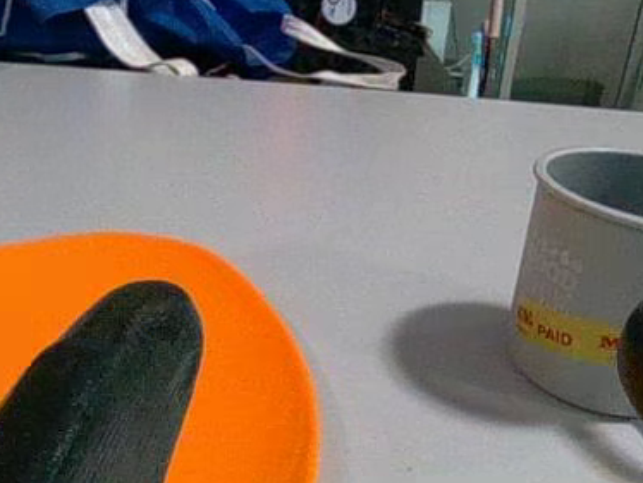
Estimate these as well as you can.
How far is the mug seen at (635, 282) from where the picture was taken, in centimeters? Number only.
22.0
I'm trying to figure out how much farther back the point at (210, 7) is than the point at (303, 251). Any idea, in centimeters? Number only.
44.8
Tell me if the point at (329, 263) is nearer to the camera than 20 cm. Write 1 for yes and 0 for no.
0
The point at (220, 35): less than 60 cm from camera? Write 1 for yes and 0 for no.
0
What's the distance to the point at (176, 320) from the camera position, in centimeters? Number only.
9.3
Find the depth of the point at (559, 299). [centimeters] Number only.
24.0
